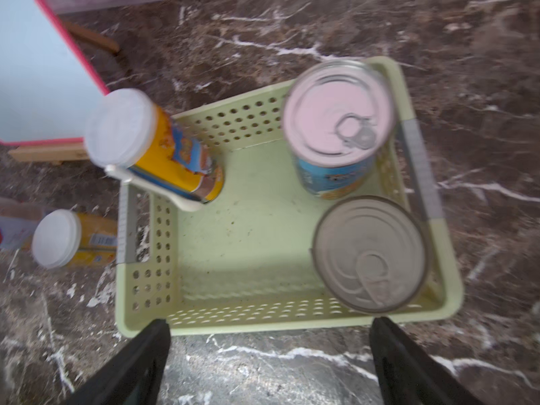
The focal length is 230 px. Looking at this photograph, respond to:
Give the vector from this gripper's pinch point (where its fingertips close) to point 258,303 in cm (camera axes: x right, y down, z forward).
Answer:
(-1.2, 5.6, 16.2)

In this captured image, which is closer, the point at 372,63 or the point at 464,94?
the point at 372,63

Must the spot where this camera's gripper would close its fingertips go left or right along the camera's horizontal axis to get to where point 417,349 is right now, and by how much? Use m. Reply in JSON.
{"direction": "right", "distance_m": 0.048}

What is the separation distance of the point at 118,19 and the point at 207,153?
0.402m

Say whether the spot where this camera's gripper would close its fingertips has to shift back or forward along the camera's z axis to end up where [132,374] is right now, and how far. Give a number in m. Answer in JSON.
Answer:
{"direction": "back", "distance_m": 0.023}

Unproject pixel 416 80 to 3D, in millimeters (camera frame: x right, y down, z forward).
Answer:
(181, -141, 283)

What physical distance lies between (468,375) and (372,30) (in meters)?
0.385

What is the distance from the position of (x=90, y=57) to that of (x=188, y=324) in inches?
20.33

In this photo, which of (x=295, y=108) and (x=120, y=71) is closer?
(x=295, y=108)

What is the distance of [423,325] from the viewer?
0.759ft

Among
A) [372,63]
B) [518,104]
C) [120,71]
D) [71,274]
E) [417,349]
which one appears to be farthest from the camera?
[120,71]

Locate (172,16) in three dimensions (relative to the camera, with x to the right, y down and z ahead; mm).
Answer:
(-178, -316, 410)

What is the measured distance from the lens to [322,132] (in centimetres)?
18.1

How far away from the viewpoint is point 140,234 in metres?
0.331

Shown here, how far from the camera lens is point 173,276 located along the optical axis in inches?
11.38

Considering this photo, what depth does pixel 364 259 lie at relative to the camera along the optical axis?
0.157 metres

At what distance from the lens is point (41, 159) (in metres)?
0.342

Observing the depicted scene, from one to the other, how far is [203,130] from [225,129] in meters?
0.027

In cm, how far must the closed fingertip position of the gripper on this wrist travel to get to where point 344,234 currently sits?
9.2

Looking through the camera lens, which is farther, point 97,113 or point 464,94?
point 464,94

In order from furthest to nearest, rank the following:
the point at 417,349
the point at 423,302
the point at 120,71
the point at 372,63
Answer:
the point at 120,71, the point at 372,63, the point at 423,302, the point at 417,349

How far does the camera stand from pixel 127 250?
233mm

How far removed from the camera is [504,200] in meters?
0.237

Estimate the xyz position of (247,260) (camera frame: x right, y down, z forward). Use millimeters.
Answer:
(-29, 67, 284)

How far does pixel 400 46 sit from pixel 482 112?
123mm

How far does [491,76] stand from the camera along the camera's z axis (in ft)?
0.866

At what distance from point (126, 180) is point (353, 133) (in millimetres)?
191
